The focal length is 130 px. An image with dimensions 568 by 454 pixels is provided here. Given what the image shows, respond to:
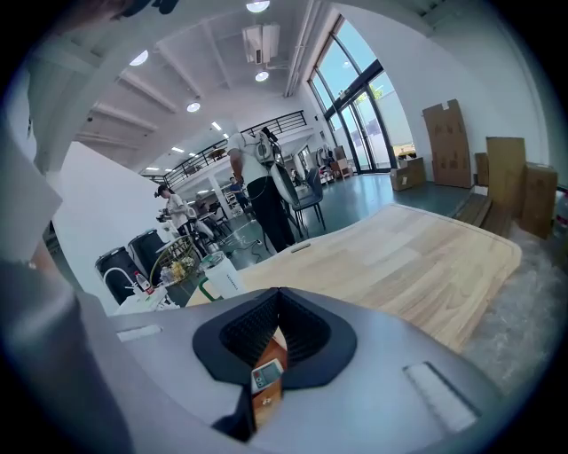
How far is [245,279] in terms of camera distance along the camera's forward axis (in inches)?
25.73

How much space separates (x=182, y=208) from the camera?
181.5cm

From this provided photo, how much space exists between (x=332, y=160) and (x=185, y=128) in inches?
260.55

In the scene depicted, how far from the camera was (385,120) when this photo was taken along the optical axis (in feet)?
7.43

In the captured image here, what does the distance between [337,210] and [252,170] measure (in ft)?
5.76

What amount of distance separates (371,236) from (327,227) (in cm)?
134.3

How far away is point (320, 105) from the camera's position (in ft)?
13.27

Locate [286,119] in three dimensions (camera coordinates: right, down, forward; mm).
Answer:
(147, -4597, 5074)

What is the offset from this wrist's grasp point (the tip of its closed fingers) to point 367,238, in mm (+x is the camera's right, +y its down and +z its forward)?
(401, 20, 456)

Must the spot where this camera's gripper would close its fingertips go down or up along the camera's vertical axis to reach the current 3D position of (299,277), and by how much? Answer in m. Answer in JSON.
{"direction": "down", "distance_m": 0.173}

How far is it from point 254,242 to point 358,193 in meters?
2.41

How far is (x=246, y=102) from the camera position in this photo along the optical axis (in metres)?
4.63

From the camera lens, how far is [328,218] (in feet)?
7.12

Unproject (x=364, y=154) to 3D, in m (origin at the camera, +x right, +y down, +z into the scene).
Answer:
(2.575, -2.173, 3.611)

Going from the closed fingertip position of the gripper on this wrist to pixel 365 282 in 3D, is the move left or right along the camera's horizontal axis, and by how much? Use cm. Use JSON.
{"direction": "right", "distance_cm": 27.4}

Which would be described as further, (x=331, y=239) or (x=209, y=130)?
(x=209, y=130)

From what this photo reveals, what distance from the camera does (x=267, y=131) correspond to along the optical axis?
1.12m

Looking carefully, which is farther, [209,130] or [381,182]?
[209,130]

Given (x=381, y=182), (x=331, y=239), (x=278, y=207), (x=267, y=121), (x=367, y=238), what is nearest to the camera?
(x=367, y=238)

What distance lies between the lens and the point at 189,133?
4765 millimetres

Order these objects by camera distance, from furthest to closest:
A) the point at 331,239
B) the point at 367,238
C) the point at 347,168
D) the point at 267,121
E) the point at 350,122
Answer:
the point at 267,121 → the point at 347,168 → the point at 350,122 → the point at 331,239 → the point at 367,238

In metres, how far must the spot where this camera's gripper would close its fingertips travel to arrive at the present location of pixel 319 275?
0.45

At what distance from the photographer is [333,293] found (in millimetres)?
395

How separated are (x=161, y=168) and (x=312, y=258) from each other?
8.09 meters

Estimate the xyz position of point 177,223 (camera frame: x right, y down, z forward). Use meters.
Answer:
(-1.648, -0.004, 1.783)

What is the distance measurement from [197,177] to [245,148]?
5.82 metres
